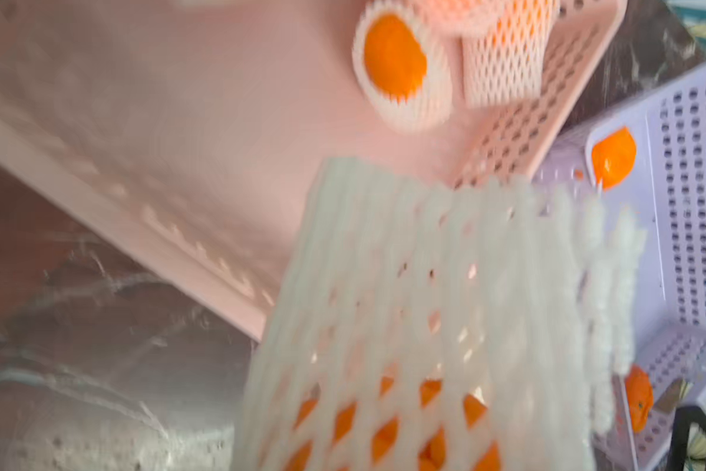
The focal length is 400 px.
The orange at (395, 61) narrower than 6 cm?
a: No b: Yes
b
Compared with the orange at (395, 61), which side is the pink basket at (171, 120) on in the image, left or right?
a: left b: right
a
